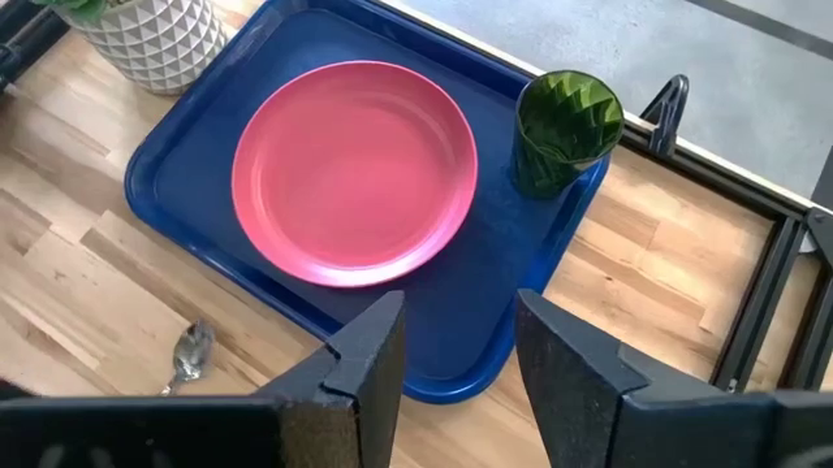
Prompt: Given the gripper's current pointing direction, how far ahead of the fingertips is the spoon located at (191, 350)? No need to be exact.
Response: Approximately 0.26 m.

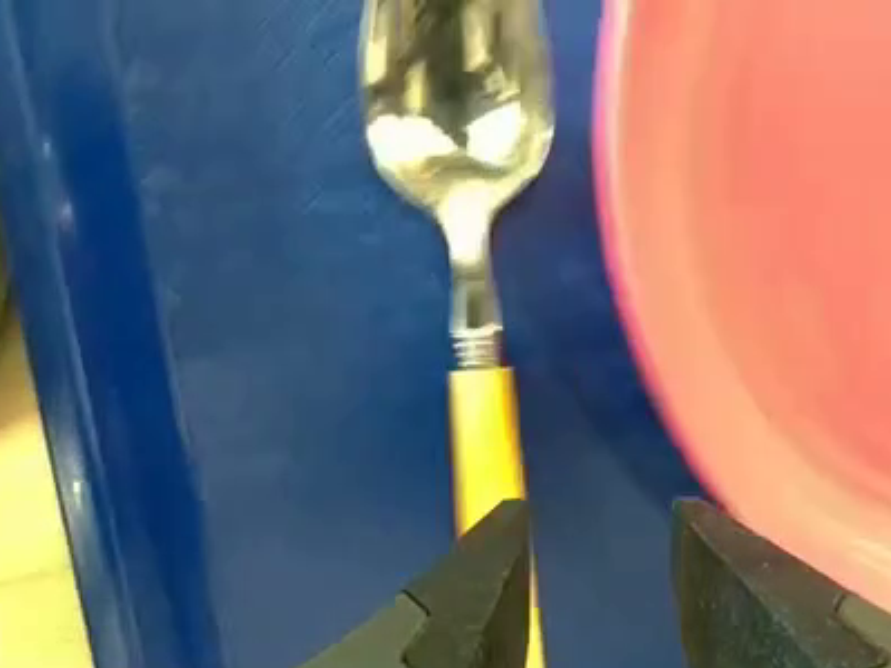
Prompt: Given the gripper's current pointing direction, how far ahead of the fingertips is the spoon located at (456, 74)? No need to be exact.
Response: Approximately 0.08 m.

